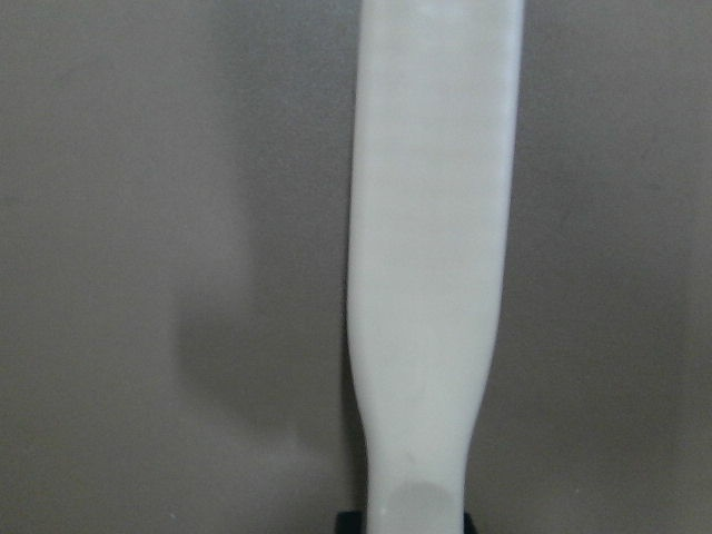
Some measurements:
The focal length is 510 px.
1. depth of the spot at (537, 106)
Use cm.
17.5
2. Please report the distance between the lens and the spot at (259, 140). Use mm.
177
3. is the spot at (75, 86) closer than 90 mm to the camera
No
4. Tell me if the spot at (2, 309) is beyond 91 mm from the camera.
Yes
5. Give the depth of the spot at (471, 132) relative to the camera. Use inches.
5.8
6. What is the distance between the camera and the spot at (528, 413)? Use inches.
7.2
